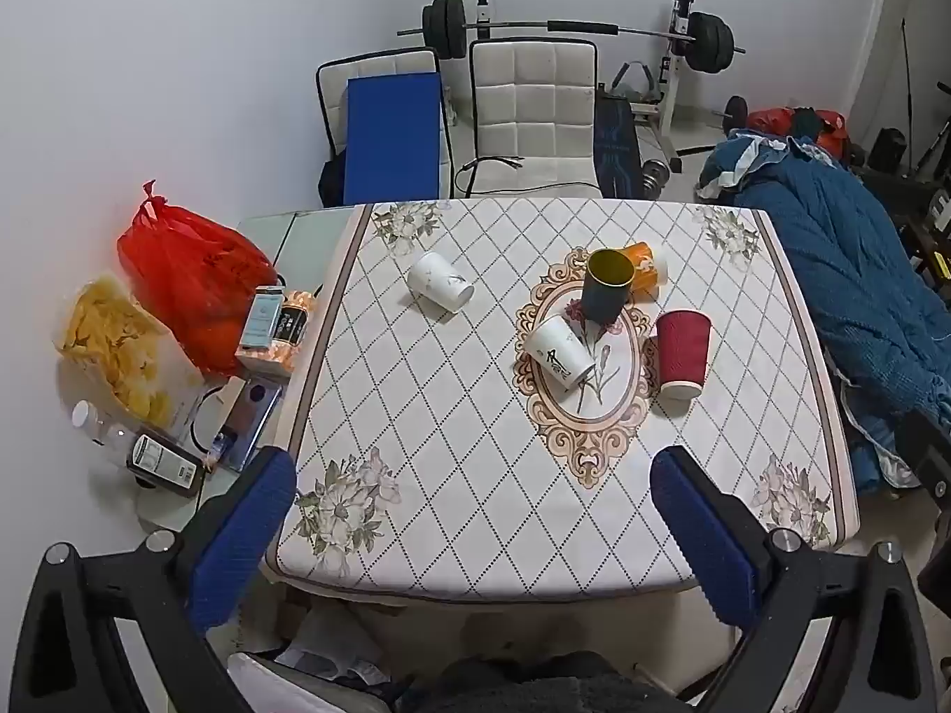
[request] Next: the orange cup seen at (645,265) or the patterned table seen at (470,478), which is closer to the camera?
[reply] the patterned table
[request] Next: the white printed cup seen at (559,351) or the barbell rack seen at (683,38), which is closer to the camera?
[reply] the white printed cup
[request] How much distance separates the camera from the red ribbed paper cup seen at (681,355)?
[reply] approximately 53.4 centimeters
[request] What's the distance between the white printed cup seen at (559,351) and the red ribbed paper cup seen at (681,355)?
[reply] approximately 17.1 centimeters
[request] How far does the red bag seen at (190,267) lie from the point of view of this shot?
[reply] approximately 56.7 centimeters
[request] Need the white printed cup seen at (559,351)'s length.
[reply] approximately 9.8 centimeters
